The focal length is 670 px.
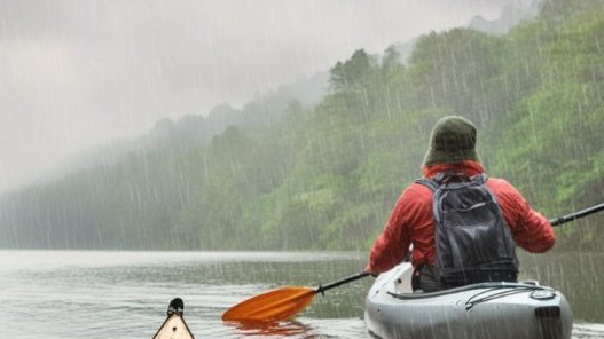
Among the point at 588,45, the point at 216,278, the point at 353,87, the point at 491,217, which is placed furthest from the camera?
the point at 353,87

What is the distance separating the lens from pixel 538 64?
1937 inches

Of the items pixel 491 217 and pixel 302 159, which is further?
pixel 302 159

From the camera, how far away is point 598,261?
2246cm

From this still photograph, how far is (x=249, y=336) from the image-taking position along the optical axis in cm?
739

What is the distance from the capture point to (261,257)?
137 ft

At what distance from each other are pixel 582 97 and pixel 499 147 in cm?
1439

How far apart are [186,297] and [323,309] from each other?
10.1 feet

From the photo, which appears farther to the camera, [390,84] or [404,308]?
[390,84]

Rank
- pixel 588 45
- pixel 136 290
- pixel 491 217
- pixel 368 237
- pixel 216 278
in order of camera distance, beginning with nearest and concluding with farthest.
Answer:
pixel 491 217 → pixel 136 290 → pixel 216 278 → pixel 588 45 → pixel 368 237

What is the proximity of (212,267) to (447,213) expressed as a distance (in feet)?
72.2

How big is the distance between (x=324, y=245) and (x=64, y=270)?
39971 millimetres

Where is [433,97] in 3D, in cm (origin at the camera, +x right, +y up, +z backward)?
(1059, 584, -5664)

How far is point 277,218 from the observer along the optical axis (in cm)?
7433

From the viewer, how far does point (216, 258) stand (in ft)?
135

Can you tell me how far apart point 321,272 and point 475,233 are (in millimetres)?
15150

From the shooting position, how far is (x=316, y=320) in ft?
29.6

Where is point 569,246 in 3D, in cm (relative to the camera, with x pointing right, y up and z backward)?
(1274, -377, -3407)

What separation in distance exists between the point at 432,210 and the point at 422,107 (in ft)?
175

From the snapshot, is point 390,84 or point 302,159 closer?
point 390,84

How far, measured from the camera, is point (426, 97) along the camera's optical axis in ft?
188

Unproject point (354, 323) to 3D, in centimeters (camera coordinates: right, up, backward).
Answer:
(64, -193, -846)

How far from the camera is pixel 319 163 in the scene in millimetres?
71197
